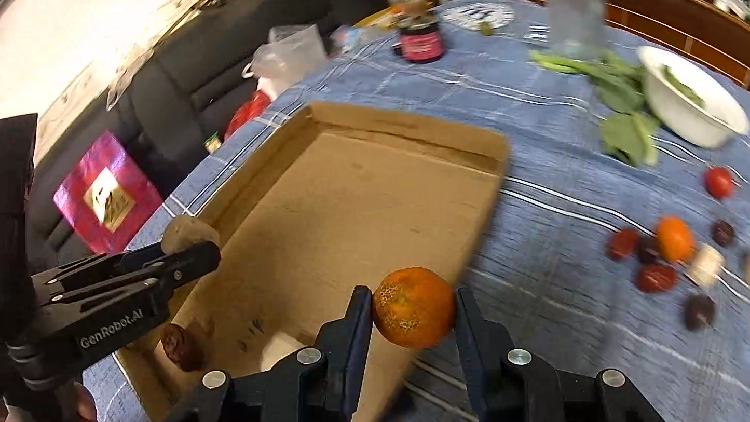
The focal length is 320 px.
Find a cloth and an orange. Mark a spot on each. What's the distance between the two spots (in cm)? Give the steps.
Cloth: pixel (562, 183), depth ≈ 23.5 cm
Orange: pixel (412, 304), depth ≈ 10.3 cm
Difference across the image ≈ 13.4 cm
Depth difference = 23.5 - 10.3 = 13.2 cm
Straight-line distance = sqrt(difference across the image^2 + depth difference^2) = sqrt(13.4^2 + 13.2^2) = 18.8 cm
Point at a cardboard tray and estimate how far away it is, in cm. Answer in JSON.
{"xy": [352, 194], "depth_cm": 26.0}
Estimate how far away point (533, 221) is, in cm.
21.9
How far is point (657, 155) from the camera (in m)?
0.234
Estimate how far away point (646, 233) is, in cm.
19.3
